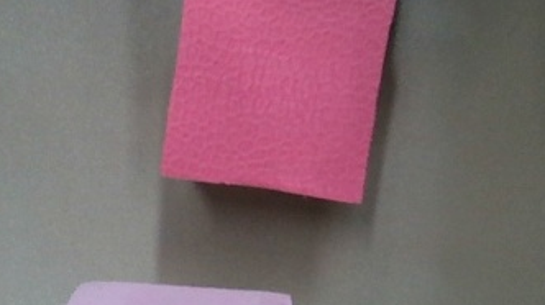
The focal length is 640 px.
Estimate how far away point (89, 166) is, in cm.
24.6
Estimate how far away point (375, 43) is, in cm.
18.5
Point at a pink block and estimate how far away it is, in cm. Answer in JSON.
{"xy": [281, 59], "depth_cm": 18.6}
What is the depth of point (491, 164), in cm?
24.3
